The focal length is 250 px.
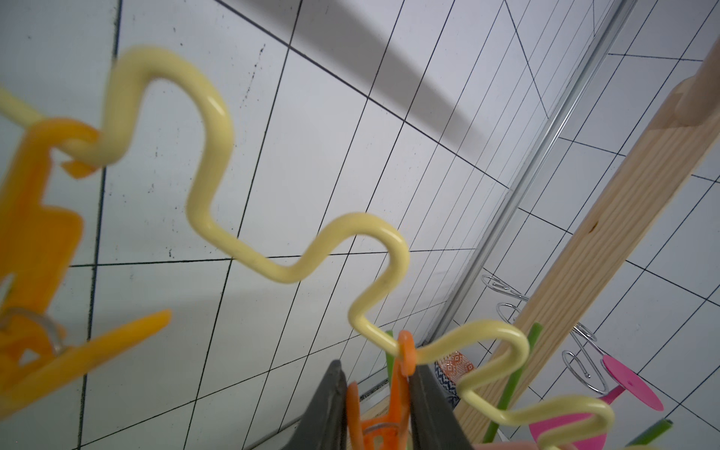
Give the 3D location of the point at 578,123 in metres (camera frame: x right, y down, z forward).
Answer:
(0.437, -0.201, 0.531)

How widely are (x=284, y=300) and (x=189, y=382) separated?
4.29 inches

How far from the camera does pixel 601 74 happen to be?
1.673ft

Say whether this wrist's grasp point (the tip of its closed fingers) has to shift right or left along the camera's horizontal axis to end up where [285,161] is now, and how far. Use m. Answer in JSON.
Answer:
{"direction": "left", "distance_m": 0.067}

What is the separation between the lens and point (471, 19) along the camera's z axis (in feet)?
0.853

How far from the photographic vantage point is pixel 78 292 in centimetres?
15.5

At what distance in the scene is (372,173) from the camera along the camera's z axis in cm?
27.2

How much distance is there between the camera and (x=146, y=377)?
0.210 m

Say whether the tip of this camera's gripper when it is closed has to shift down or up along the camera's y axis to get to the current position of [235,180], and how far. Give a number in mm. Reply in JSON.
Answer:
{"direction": "up", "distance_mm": 81}

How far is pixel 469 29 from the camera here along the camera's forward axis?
0.265 m

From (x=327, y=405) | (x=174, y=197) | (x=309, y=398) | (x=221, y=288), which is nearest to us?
(x=327, y=405)

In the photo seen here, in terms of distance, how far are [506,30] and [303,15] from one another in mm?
270

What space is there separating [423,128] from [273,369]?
0.333 m

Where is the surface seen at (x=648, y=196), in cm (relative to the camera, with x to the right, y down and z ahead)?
(25.7, -2.5, 23.3)

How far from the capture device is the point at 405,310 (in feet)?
1.711

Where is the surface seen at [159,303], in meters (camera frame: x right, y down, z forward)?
(-0.159, 0.055, 0.190)

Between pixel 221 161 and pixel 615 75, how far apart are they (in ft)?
2.376

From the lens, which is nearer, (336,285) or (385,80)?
(385,80)

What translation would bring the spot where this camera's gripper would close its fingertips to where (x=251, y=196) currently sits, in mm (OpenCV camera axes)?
(-92, -72, 102)

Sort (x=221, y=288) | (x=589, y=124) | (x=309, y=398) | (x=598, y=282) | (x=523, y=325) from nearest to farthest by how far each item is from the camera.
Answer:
1. (x=221, y=288)
2. (x=598, y=282)
3. (x=523, y=325)
4. (x=309, y=398)
5. (x=589, y=124)

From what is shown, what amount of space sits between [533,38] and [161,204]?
1.564ft

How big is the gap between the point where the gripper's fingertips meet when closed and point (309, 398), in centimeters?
41.0

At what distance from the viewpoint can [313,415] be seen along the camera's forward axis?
6.7 cm

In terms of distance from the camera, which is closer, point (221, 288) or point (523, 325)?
point (221, 288)

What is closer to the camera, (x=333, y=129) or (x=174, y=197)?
(x=174, y=197)

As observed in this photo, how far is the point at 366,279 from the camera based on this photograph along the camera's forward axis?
1.210 feet

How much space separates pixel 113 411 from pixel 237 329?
0.101 metres
